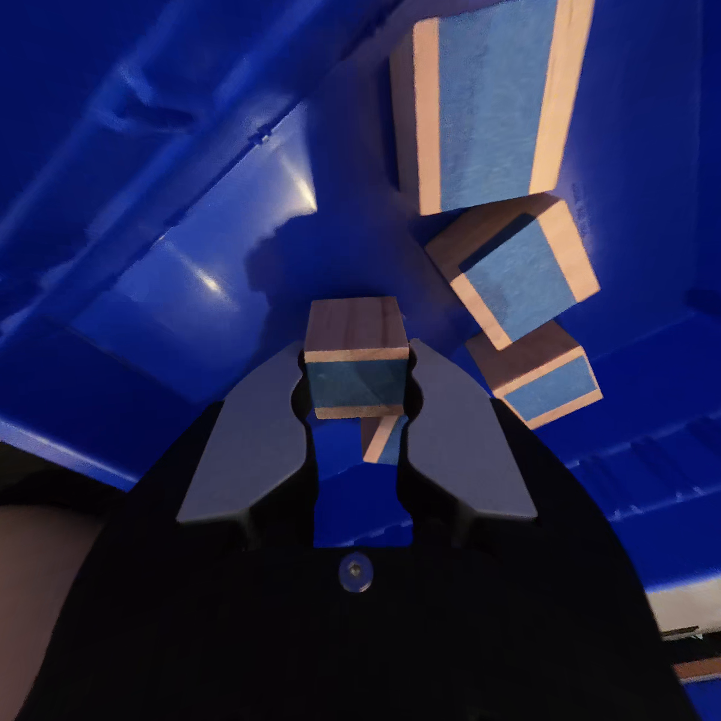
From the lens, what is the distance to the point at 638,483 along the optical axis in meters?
0.136

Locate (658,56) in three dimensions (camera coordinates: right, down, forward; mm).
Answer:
(97, -99, 98)

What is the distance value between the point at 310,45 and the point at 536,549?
0.385 feet

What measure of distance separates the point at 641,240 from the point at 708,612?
4.039 feet

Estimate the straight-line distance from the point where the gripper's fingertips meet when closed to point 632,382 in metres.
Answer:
0.146

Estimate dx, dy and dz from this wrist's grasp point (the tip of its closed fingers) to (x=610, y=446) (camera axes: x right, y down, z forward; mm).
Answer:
(124, 48, 3)

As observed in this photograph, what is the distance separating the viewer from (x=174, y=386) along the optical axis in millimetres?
172

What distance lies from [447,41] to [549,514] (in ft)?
0.341

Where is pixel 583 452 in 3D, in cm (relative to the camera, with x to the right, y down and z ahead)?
(11.3, 4.7, 15.3)

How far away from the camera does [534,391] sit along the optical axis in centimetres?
13.4

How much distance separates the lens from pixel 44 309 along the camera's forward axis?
9.7cm

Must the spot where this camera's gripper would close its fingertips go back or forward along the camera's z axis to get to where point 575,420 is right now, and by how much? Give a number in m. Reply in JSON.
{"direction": "forward", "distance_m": 0.018}

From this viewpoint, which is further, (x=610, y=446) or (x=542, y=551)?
(x=610, y=446)

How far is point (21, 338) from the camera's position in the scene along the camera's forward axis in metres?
0.108

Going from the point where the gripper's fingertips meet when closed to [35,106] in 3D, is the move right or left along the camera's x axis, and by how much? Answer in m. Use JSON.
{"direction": "left", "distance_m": 0.037}

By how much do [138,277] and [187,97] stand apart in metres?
0.103

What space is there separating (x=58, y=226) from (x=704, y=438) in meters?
0.231

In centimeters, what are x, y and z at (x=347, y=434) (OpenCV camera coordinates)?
(-0.9, 5.1, 20.7)

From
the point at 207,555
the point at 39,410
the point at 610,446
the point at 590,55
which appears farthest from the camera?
the point at 610,446

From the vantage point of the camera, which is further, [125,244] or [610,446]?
[610,446]

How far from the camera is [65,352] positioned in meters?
0.140

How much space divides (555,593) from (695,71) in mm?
165

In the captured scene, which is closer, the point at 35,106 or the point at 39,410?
the point at 35,106

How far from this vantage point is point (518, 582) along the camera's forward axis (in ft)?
0.160

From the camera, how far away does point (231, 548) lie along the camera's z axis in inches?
2.39

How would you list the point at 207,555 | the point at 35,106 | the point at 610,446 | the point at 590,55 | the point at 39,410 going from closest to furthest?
the point at 35,106 < the point at 207,555 < the point at 590,55 < the point at 39,410 < the point at 610,446

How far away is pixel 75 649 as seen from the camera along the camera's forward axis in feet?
0.148
